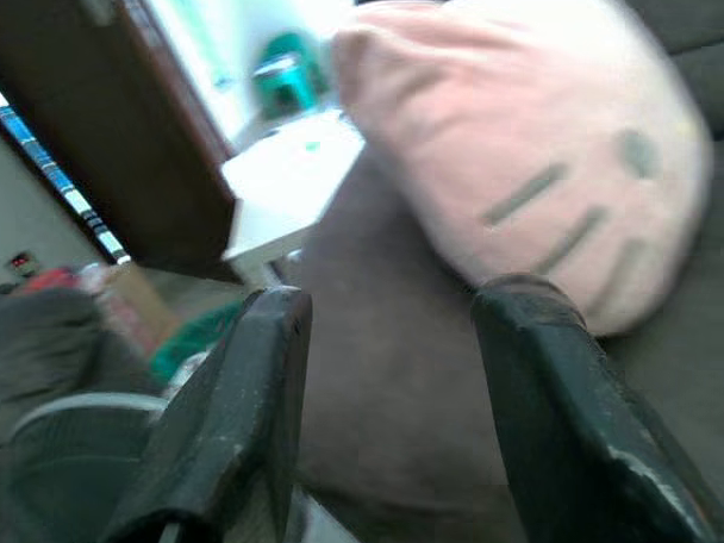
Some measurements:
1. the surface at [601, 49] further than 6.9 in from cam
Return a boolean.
True
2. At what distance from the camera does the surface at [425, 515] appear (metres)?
0.34
